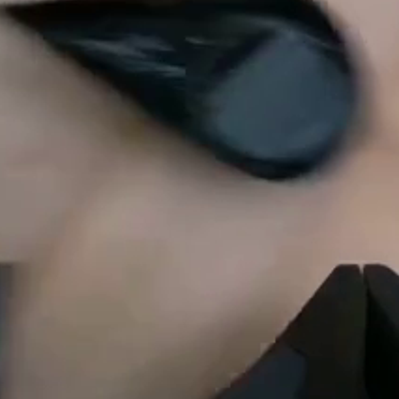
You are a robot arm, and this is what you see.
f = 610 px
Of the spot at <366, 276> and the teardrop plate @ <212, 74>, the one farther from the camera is the teardrop plate @ <212, 74>.
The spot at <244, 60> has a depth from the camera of 0.147 meters.
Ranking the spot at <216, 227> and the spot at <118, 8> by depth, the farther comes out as the spot at <216, 227>.
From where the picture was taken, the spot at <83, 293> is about 0.146 meters away.
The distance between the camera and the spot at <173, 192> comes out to 0.154 meters.
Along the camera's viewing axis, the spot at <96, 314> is 0.147 meters out.
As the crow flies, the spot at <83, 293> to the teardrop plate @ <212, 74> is 0.059 meters.
